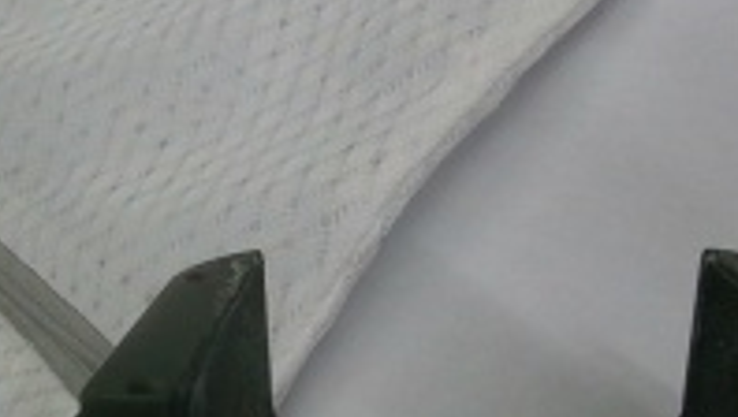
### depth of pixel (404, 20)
17.6 centimetres

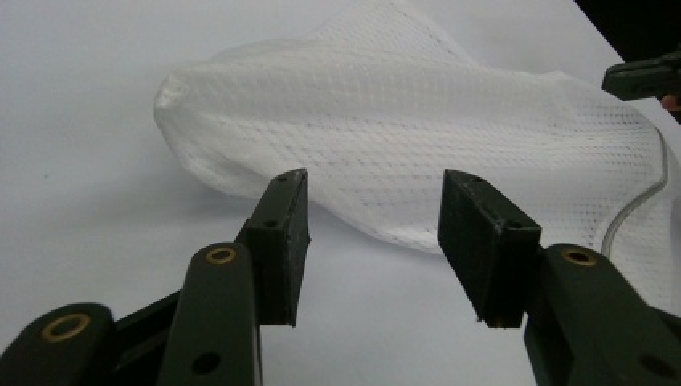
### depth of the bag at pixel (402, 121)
20.9 centimetres

